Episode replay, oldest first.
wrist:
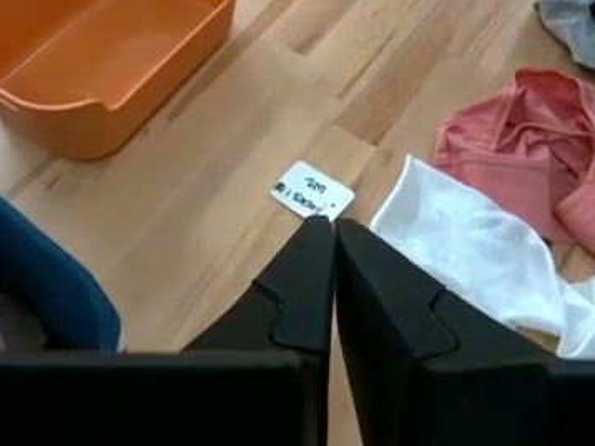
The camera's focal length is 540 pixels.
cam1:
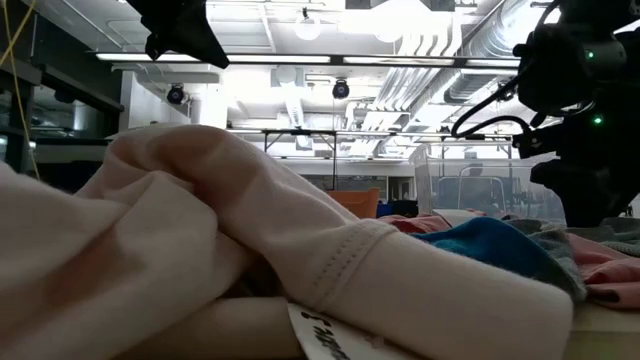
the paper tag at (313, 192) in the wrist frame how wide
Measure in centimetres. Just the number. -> 4.9
